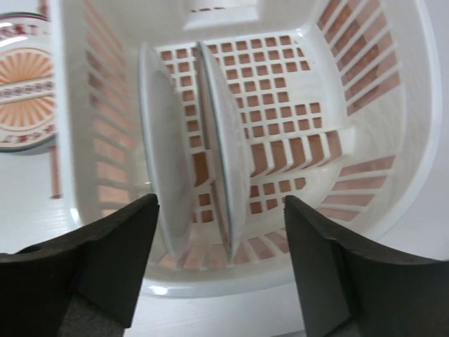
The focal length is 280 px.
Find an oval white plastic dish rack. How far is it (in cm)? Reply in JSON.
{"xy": [327, 77], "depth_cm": 38.7}
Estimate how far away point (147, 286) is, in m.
0.197
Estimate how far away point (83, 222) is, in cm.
20.5
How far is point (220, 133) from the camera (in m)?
0.171
